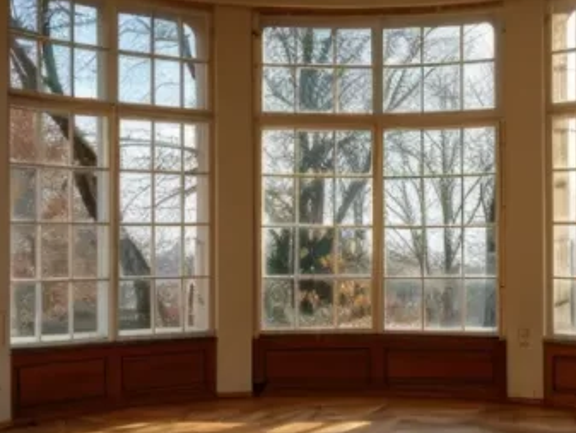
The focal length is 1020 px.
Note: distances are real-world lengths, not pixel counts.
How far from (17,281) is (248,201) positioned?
78.7 inches

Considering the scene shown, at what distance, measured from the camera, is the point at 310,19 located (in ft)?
28.3

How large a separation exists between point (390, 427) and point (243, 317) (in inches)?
70.9

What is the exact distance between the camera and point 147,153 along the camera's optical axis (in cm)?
809

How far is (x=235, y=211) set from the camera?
27.5 ft

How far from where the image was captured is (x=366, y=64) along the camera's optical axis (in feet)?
28.3

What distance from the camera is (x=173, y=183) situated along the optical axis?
325 inches

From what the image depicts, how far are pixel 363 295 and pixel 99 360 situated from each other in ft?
7.28

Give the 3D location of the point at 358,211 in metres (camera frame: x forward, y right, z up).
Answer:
(8.55, 0.59, 0.04)

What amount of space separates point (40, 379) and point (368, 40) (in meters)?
3.79

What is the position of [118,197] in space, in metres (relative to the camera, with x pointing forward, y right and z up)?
(7.93, -1.29, 0.14)

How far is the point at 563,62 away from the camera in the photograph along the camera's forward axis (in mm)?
7906

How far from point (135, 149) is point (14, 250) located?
128 cm

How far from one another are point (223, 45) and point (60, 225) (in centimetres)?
202

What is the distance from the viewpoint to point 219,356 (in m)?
8.42

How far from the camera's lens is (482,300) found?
8.25 m

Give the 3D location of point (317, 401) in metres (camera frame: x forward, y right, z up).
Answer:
(8.28, 0.24, -1.50)

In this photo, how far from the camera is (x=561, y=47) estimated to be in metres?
7.91
